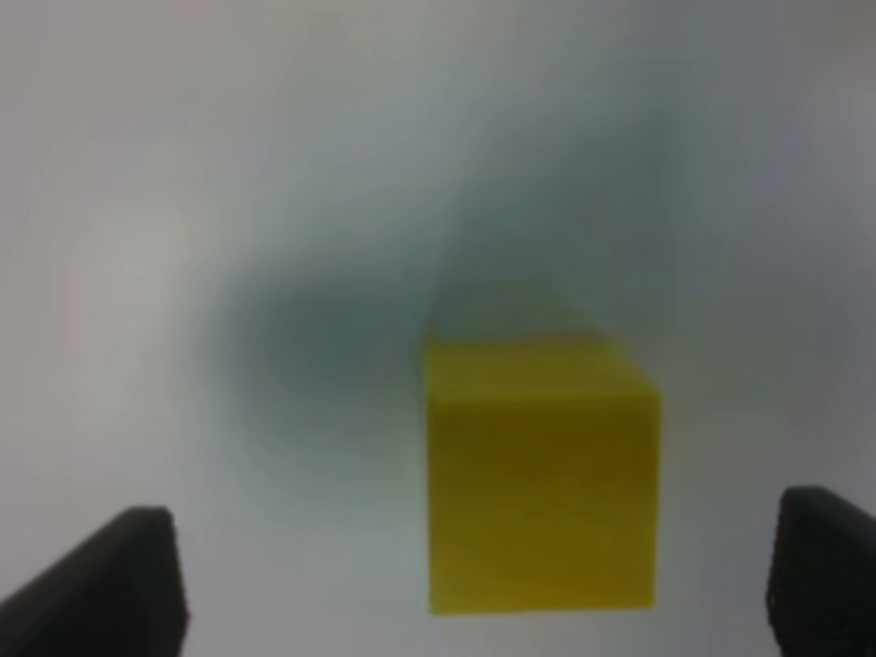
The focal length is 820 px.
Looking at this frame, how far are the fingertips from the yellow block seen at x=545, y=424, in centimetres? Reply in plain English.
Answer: From the fingertips, the distance to the yellow block seen at x=545, y=424 comes to 2.7 centimetres.
